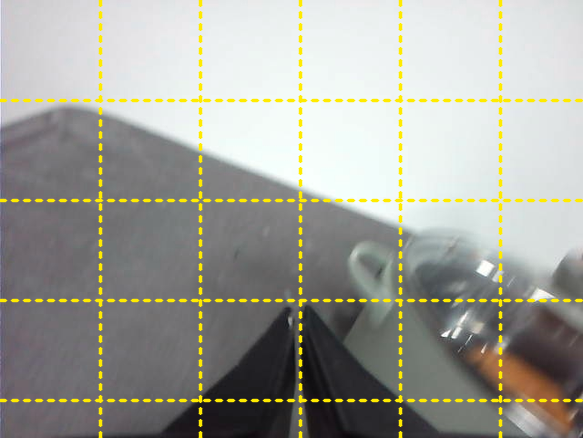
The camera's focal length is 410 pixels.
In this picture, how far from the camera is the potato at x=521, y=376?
That's 32.2 centimeters.
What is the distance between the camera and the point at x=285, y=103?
Around 70.7 centimeters.
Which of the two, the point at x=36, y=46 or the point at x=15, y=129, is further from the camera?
The point at x=36, y=46 is further.
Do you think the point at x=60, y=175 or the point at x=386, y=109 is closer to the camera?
That would be the point at x=60, y=175.
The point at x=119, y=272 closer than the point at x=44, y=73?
yep
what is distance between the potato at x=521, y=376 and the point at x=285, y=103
approx 53.8 centimeters
